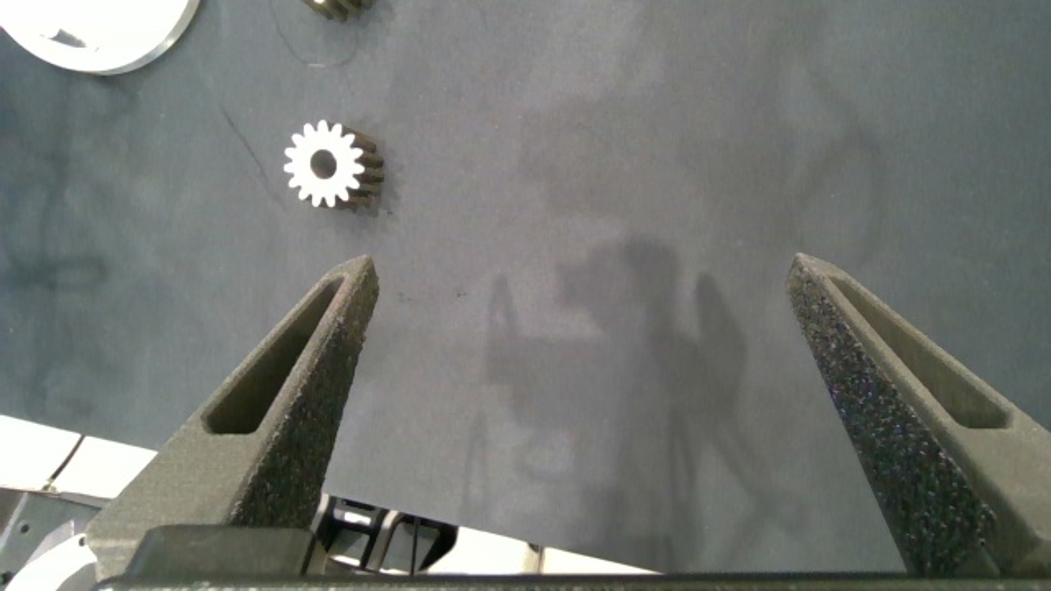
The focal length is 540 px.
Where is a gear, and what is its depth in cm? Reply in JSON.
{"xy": [334, 166], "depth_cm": 27.2}
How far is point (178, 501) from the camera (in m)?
0.067
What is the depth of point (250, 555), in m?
0.061
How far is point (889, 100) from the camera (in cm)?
24.4
